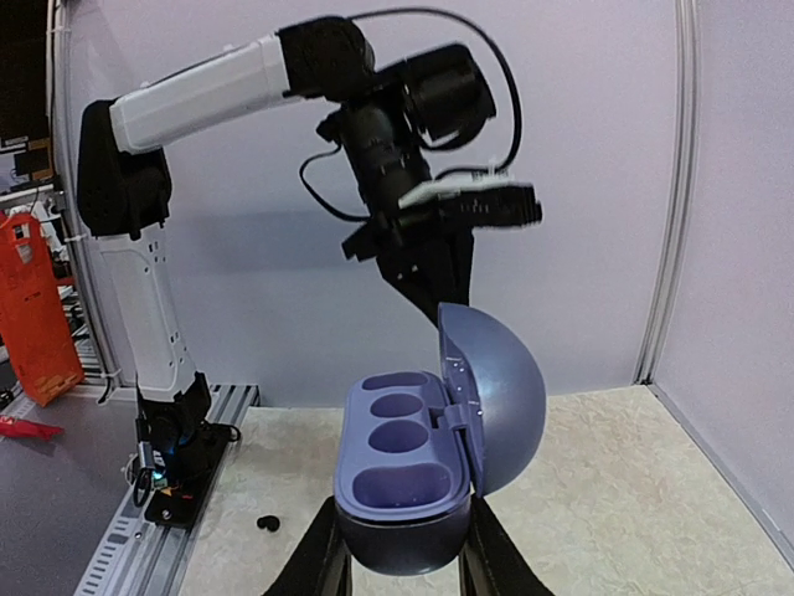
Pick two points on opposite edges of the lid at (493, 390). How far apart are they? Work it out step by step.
Physical span: about 2.1 cm
Edges: (454, 402), (541, 377)
Apparent span = sqrt((541 - 454)^2 + (402 - 377)^2) = 91 px
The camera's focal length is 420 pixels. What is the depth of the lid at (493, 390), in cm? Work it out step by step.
Depth = focal length * physical span / apparent span = 420 * 2.1 / 91 = 9.7 cm
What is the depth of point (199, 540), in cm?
40.0
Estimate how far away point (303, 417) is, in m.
0.63
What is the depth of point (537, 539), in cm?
41.0
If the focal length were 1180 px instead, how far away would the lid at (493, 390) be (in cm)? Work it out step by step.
Depth = focal length * physical span / apparent span = 1180 * 2.1 / 91 = 27.2 cm
